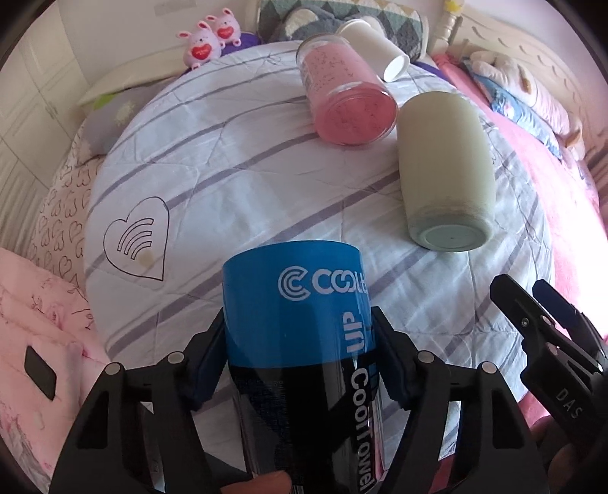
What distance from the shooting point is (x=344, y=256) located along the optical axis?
83 mm

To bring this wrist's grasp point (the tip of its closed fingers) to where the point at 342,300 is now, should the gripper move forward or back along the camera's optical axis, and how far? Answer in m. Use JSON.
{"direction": "back", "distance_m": 0.054}

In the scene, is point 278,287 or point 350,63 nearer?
point 278,287

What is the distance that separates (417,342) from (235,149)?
191mm

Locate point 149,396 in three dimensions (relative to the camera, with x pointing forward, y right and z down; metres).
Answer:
(0.060, -0.054, 0.054)

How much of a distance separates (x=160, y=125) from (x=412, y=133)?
0.229 meters

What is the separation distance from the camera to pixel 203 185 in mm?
156

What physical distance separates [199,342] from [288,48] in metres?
0.388

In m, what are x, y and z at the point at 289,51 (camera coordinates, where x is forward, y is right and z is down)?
(0.255, -0.013, -0.297)

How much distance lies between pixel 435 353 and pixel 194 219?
7.16 inches

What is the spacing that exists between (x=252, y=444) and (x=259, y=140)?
0.198 metres

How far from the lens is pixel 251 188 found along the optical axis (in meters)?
0.157

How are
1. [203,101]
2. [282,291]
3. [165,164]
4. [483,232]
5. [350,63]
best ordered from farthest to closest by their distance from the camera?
[203,101] → [165,164] → [350,63] → [483,232] → [282,291]

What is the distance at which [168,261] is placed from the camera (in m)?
0.134

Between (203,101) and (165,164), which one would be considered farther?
(203,101)

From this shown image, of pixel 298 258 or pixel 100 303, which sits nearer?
pixel 298 258

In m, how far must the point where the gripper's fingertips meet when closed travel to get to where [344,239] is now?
0.054

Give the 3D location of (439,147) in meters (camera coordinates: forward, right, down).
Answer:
(0.114, 0.086, -0.063)

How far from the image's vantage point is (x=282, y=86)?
0.689ft

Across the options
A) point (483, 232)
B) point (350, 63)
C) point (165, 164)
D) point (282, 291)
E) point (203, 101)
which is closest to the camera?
point (282, 291)

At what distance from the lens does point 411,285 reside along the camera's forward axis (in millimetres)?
138

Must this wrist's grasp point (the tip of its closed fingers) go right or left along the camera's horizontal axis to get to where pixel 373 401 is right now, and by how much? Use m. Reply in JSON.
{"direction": "right", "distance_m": 0.028}

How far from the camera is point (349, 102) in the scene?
136 mm

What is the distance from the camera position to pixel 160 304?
4.91 inches

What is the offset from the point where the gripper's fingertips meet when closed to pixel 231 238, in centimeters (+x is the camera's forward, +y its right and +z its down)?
(1.2, -4.2, -4.2)

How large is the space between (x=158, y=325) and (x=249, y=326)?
3.33 inches

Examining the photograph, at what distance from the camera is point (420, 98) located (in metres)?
0.129
